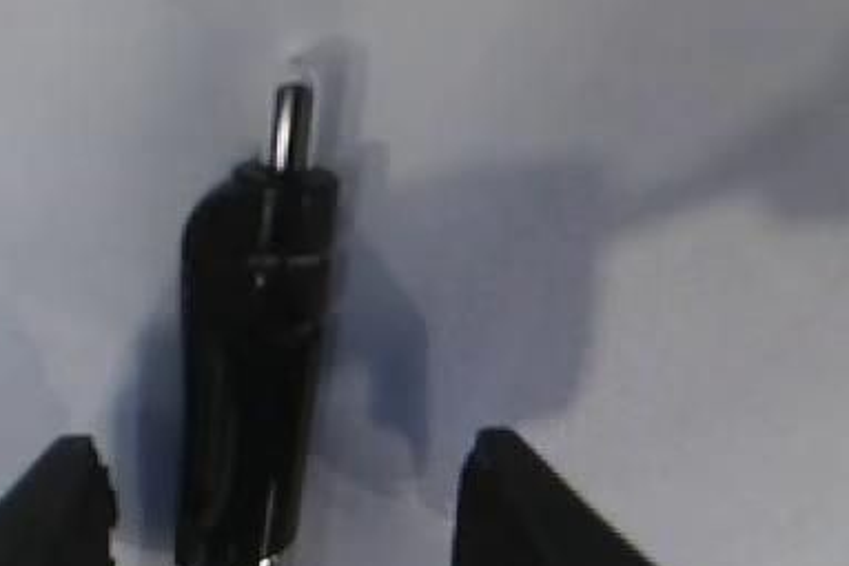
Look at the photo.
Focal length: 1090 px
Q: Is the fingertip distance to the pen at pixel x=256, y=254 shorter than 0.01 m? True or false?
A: false
